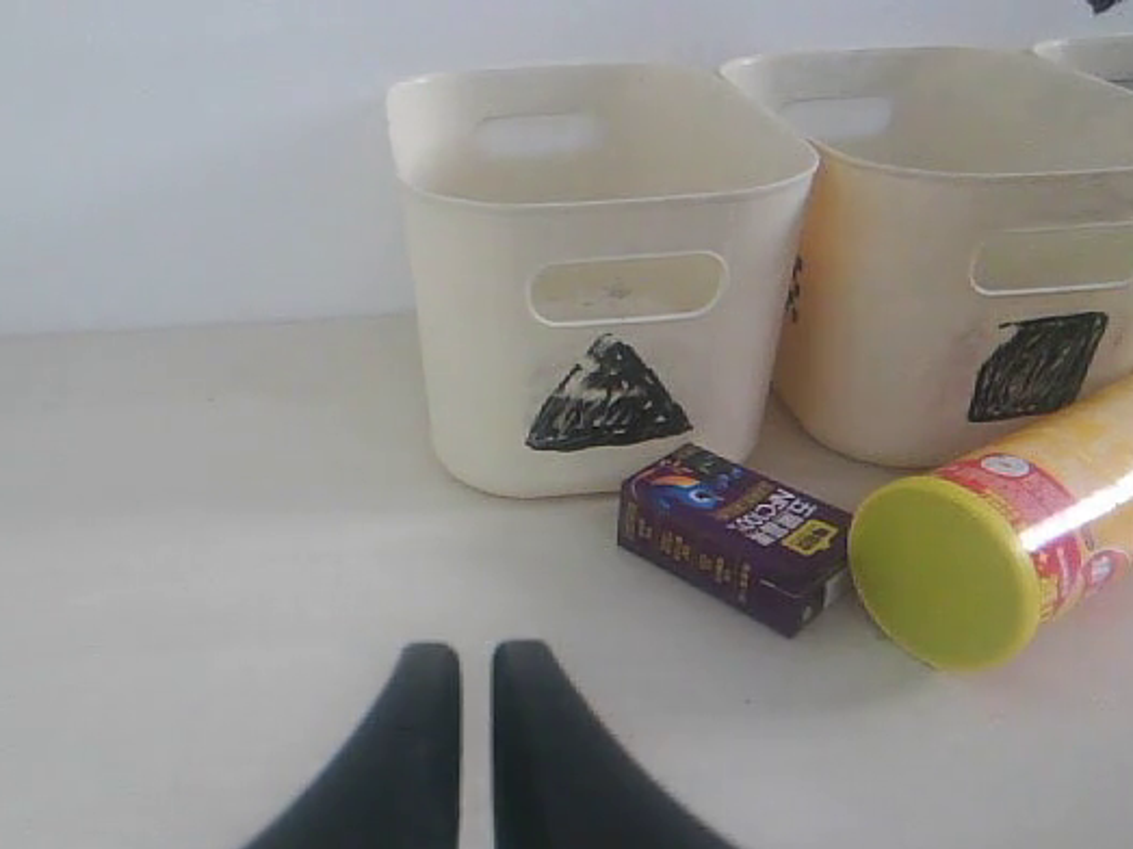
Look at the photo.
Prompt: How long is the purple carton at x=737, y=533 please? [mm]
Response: 94

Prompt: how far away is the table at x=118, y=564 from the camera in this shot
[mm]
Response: 453

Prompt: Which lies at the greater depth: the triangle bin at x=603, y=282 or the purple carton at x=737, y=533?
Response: triangle bin

